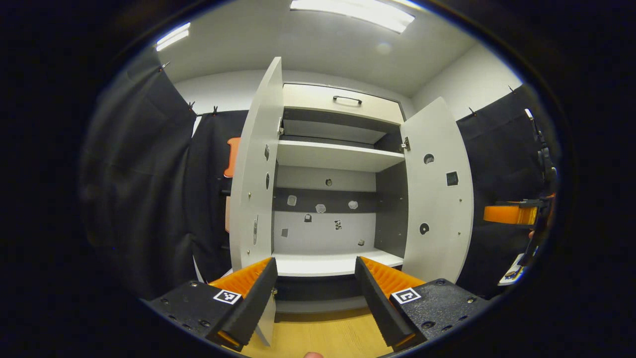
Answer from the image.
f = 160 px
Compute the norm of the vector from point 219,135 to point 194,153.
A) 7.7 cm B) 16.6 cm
B
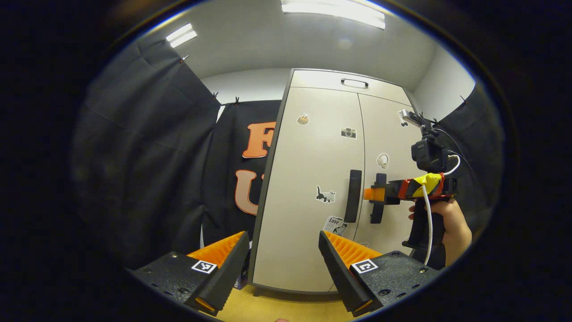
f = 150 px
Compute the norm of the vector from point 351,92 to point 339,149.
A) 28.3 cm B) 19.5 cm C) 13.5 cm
A
